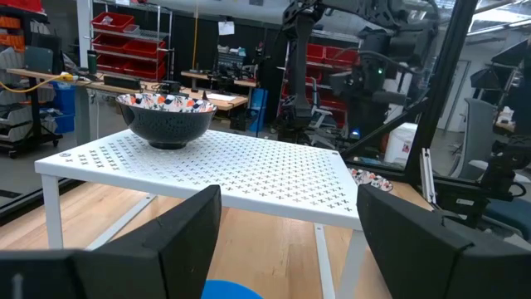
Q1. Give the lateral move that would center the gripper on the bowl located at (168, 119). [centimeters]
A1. 11.8 centimeters left

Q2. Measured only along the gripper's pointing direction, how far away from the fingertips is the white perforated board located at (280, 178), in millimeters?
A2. ~167 millimeters

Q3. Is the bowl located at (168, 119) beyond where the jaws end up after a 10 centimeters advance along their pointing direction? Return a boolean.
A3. true

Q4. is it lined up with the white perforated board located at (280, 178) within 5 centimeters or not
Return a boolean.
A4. false

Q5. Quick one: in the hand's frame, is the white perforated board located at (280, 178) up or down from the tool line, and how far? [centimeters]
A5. 7.1 centimeters down

